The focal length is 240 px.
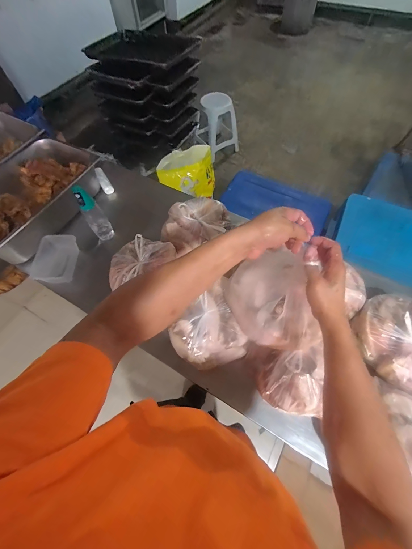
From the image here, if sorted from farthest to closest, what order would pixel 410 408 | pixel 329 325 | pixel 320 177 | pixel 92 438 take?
pixel 320 177 → pixel 410 408 → pixel 329 325 → pixel 92 438

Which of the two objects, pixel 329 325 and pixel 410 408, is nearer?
pixel 329 325

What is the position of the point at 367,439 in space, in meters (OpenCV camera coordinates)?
(0.195, 0.200, 0.286)

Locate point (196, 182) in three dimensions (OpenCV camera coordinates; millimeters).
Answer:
(-56, -542, 1388)

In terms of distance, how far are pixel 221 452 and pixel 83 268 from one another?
2.661ft

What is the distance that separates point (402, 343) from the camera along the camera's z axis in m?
0.62

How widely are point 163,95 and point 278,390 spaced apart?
1681 millimetres

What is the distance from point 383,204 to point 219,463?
57.07 inches

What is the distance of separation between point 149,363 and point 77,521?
171.1cm

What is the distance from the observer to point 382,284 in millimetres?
983

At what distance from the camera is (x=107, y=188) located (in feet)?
3.34

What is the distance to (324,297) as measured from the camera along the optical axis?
1.214 feet

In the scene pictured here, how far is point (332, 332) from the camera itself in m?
0.36

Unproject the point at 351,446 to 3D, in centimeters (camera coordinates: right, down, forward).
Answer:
(18.1, 21.5, 29.6)

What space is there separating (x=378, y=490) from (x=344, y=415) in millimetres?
74

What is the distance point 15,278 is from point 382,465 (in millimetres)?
1951

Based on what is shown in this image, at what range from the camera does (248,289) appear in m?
0.56

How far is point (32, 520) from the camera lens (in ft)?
0.49

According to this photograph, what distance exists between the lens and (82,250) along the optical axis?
2.903 ft

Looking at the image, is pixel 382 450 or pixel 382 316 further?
pixel 382 316

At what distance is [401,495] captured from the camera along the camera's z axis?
255mm

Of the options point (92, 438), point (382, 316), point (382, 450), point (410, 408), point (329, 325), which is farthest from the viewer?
point (382, 316)

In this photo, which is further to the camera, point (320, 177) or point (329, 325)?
point (320, 177)
